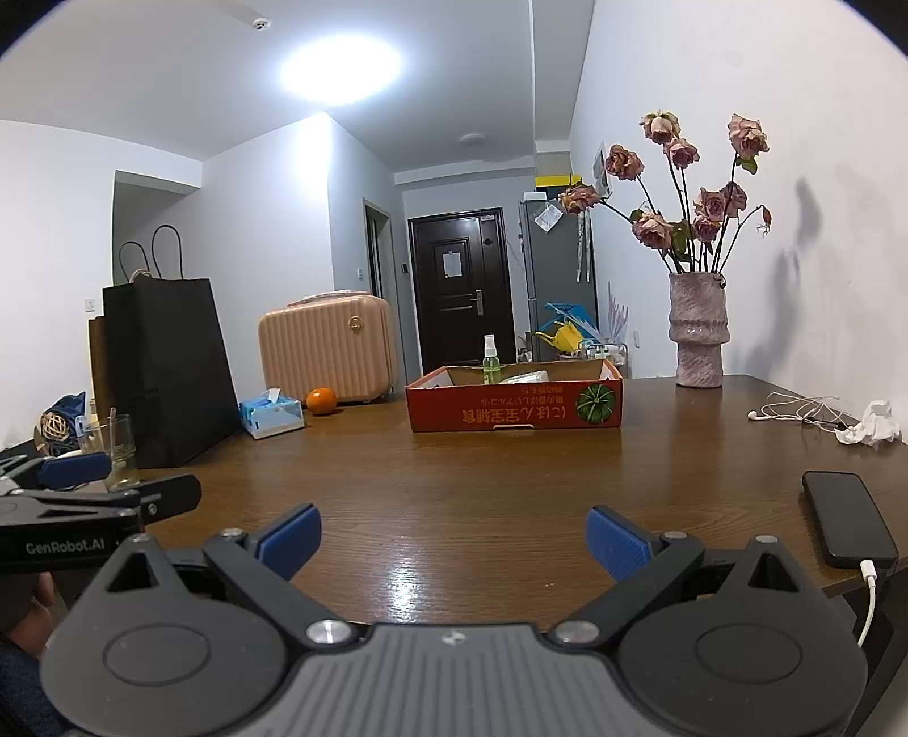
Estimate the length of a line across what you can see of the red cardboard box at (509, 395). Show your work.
Real size ≈ 32.5 cm
Opposite edges: (407, 397), (622, 393)
Size in the image = √((622 − 407)² + (397 − 393)²) = 215 px
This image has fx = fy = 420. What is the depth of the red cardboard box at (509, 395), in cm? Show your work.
Distance = focal length × real size ÷ size in the image = 420 × 32.5 ÷ 215 = 63.5 cm
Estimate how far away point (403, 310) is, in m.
4.87
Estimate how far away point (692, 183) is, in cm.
103.5
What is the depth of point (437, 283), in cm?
514.3
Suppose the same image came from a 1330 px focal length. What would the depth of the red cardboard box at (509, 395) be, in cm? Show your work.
Distance = focal length × real size ÷ size in the image = 1330 × 32.5 ÷ 215 = 201.0 cm
